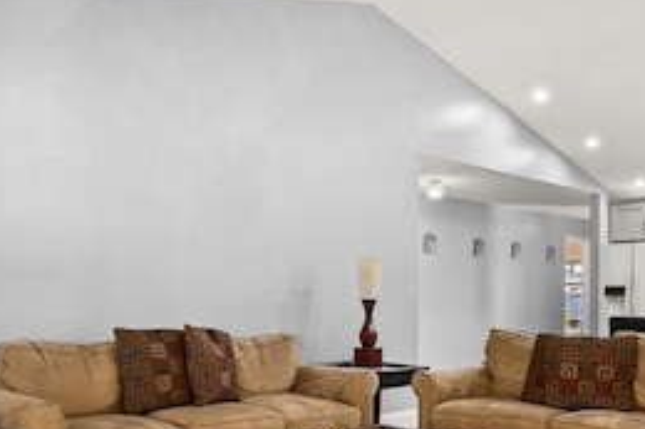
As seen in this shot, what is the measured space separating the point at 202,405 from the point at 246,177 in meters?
1.59

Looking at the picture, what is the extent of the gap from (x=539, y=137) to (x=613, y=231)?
2.18 meters

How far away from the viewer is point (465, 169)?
6413 millimetres

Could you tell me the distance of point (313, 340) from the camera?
491cm

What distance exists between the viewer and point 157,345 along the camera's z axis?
3.67m

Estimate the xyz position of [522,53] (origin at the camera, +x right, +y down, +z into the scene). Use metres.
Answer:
(1.51, -1.19, 5.65)

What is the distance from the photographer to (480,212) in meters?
8.78

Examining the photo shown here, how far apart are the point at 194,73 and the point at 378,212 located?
68.3 inches

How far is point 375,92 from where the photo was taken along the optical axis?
5.46 meters

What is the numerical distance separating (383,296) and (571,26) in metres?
2.30

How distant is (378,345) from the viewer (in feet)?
17.1

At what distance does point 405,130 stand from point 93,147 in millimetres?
2540

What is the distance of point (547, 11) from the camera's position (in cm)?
505

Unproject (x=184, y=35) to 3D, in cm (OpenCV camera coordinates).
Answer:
(-84, -105, 445)

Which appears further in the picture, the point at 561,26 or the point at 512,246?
the point at 512,246

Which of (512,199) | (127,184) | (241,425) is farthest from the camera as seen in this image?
(512,199)

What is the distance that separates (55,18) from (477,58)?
327cm

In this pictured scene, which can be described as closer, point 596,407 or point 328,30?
point 596,407

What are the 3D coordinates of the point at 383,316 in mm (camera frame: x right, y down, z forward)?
(454, 786, 5350)

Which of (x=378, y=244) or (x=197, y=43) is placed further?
(x=378, y=244)

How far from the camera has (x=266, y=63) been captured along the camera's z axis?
483cm

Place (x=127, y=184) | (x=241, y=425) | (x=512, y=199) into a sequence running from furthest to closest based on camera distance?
1. (x=512, y=199)
2. (x=127, y=184)
3. (x=241, y=425)

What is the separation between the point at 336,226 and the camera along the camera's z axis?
16.8 ft
